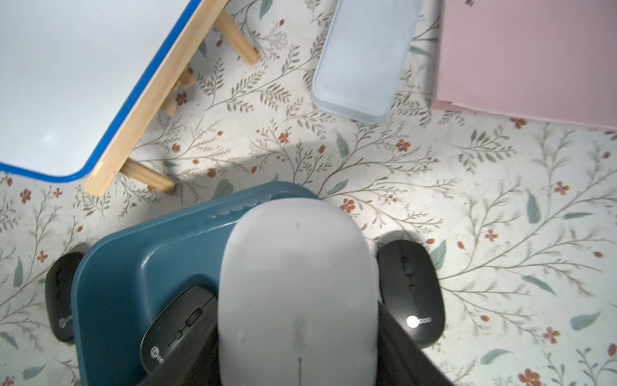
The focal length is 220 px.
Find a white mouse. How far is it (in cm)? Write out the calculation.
Position in the image: (294, 280)
Opposite edges: (218, 292), (378, 292)
Size in pixels = 378 - 218 = 160 px
Actual size ≈ 5.7 cm
Depth = focal length * actual size / size in pixels = 220 * 5.7 / 160 = 7.8 cm
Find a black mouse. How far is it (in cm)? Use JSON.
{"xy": [410, 288], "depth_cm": 20.8}
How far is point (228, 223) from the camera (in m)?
0.25
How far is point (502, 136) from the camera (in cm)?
24.3
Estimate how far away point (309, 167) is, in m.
0.26
